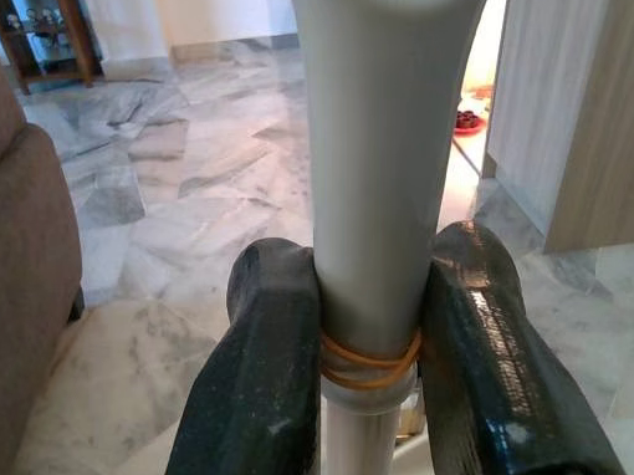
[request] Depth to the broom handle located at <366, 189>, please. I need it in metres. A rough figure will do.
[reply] Depth: 0.07m.
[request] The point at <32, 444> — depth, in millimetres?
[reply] 937mm or so.
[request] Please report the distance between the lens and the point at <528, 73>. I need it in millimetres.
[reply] Looks like 1192mm.
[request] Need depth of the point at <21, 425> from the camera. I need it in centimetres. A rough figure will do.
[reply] That's 83cm.
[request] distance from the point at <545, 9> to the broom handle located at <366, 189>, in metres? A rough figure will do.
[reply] approx 1.24m
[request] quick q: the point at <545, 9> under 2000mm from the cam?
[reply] Yes.
